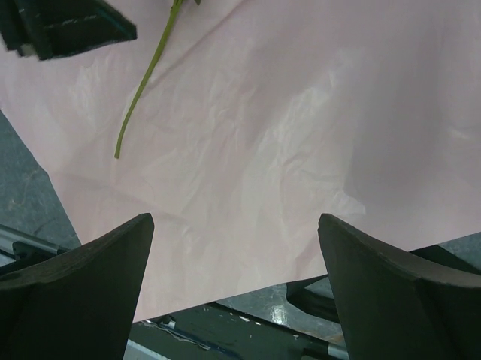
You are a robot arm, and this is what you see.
If the stem at (161, 43) gets towed away from the middle of the image, which side goes first, right or left?
left
Should a hand pushing the stem at (161, 43) toward the gripper rest on its right side, camera's view?
no
